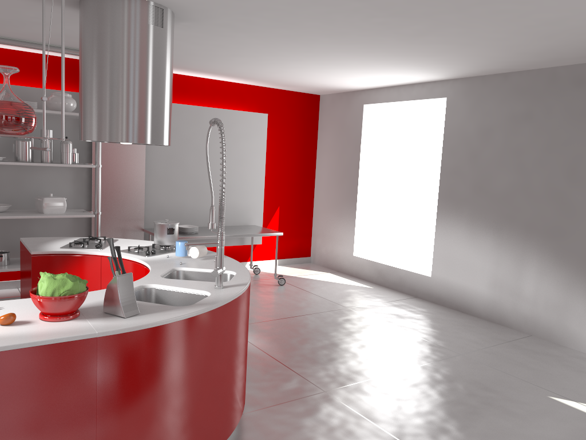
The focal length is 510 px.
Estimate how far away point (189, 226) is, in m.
5.976
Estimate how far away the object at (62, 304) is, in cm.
216.2
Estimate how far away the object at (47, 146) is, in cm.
506.5
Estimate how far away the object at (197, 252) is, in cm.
346.9
